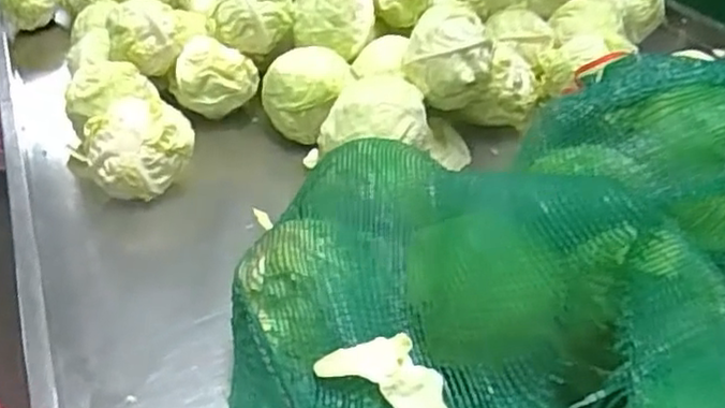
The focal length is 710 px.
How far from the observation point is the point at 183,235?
84.4 centimetres

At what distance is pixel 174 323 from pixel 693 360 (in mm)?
445

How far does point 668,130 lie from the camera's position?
691mm

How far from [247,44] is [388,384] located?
544 millimetres

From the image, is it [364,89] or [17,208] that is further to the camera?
[364,89]

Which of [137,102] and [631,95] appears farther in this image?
[137,102]

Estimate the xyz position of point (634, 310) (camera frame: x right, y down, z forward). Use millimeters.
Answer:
(198, 78, 564)

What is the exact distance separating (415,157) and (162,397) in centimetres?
32.0

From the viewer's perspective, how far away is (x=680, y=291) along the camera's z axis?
581 millimetres

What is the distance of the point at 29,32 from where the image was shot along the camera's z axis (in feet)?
3.65

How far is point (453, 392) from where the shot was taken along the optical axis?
0.55 m

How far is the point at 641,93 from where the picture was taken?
2.297 feet

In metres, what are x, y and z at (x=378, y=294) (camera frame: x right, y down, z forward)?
(0.011, 0.072, 0.584)

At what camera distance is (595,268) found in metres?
0.58

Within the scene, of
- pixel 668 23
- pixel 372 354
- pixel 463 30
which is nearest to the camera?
pixel 372 354

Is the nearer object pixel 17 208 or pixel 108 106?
pixel 17 208

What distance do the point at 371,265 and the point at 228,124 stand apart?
0.48m

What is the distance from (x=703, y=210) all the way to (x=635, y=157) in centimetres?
7.2

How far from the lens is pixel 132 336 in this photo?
683mm

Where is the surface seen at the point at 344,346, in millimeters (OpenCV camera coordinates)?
(-15, 105, 543)

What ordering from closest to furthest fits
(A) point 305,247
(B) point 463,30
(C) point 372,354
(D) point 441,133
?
1. (C) point 372,354
2. (A) point 305,247
3. (B) point 463,30
4. (D) point 441,133

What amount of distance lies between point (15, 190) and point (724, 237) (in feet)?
2.27

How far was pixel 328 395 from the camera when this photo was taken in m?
0.53
